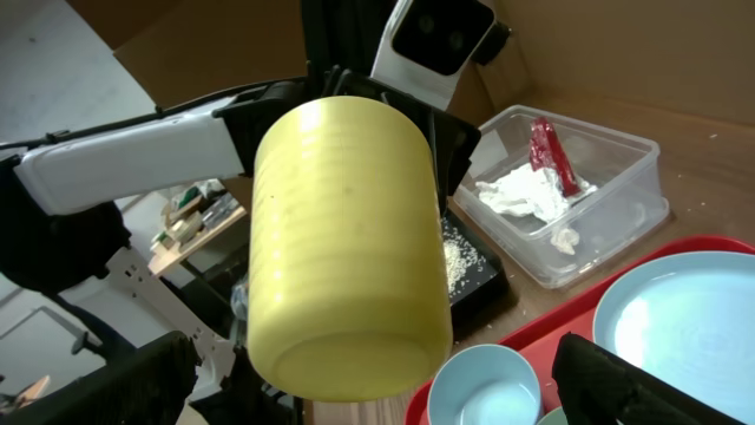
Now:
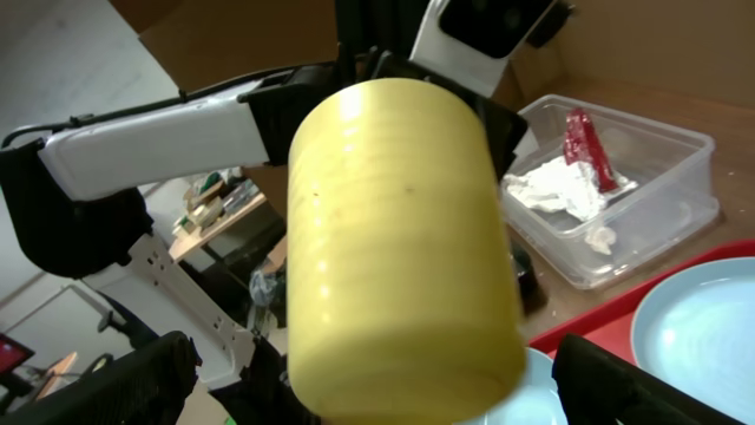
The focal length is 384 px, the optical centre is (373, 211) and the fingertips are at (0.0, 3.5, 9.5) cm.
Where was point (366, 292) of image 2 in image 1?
[310, 272]
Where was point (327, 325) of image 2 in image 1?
[278, 302]
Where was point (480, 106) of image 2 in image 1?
[432, 118]
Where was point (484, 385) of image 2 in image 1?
[412, 353]
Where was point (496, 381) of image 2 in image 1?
[422, 350]
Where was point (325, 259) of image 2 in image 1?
[278, 248]
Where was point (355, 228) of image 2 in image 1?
[302, 222]
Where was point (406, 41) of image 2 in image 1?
[368, 60]
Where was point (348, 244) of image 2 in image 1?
[297, 236]
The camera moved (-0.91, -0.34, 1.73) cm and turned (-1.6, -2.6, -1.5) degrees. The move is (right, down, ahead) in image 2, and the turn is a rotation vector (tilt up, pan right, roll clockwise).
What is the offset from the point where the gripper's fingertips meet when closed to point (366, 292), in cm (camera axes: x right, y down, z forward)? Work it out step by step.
In image 1: (310, 272)
Lens distortion: small
Without the rotation = (310, 272) rotated by (1.6, 2.6, 1.5) degrees = (327, 259)
Disparity in x = 327 - 366 = -39 px
Pixels from centre = 327 - 373 = -46 px
Depth = (focal length * move right - pixels from centre * move ahead) / disparity = (384 * (-0.91) - (-46) * 1.73) / (-39) = (-349.44 - (-79.58)) / (-39) = -269.86 / (-39) = 6.9 cm
Right of the camera = (x - centre x) * depth / focal length = (366 - 373) * 6.9 / 384 = -0.1 cm
Down from the camera = (y - centre y) * depth / focal length = (292 - 211) * 6.9 / 384 = 1.5 cm
From the fingertips = (right, down, depth) - fingertips = (-0.1, 1.5, 6.9) - (0.0, 3.5, 9.5) = (-0.1, -2.0, -2.6) cm
Would closing now pinch that exact spot? no
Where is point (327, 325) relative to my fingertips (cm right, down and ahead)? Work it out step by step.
In image 1: (278, 302)
Lens distortion: small
Without the rotation = (278, 302) rotated by (1.6, 2.6, 1.5) degrees = (295, 288)
Disparity in y = 288 - 325 = -37 px
Pixels from centre = 288 - 211 = 77 px
Depth = (focal length * move down - pixels from centre * move ahead) / disparity = (384 * (-0.34) - 77 * 1.73) / (-37) = (-130.56 - 133.21) / (-37) = -263.77 / (-37) = 7.1 cm
Right of the camera = (x - centre x) * depth / focal length = (327 - 373) * 7.1 / 384 = -0.9 cm
Down from the camera = (y - centre y) * depth / focal length = (325 - 211) * 7.1 / 384 = 2.1 cm
From the fingertips = (right, down, depth) - fingertips = (-0.9, 2.1, 7.1) - (0.0, 3.5, 9.5) = (-0.9, -1.4, -2.4) cm
Would closing now pinch that exact spot? no
